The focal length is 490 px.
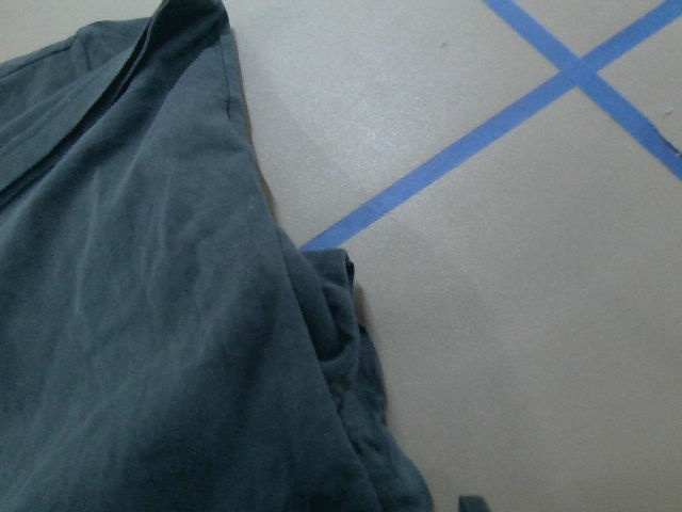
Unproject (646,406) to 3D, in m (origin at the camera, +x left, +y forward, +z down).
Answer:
(-0.101, 0.163, 0.051)

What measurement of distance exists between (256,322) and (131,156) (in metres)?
0.125

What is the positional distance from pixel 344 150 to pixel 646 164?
0.405ft

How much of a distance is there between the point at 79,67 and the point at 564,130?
0.858 ft

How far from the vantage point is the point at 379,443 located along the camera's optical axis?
16.9 cm

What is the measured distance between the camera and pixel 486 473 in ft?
0.552

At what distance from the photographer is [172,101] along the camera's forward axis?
0.234m

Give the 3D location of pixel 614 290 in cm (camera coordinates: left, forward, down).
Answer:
(-9.8, 17.8, 1.3)

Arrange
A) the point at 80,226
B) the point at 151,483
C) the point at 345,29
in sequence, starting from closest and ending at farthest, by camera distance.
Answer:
the point at 151,483 → the point at 80,226 → the point at 345,29

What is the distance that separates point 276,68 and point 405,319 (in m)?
0.150

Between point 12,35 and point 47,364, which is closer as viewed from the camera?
point 47,364

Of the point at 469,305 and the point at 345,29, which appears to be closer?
the point at 469,305

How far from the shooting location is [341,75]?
0.804 ft

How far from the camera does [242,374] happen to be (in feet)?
0.523

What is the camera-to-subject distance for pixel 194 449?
0.156 meters

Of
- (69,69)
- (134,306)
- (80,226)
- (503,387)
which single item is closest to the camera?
(503,387)

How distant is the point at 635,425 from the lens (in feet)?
0.532

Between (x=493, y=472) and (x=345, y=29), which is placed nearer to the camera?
(x=493, y=472)

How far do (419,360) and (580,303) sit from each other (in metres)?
0.062

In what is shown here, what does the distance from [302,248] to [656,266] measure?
137 millimetres

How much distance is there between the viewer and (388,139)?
0.737ft

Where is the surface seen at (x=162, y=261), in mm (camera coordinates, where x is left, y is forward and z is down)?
(71, 194, 3)

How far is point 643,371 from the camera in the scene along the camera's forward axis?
16.7 cm
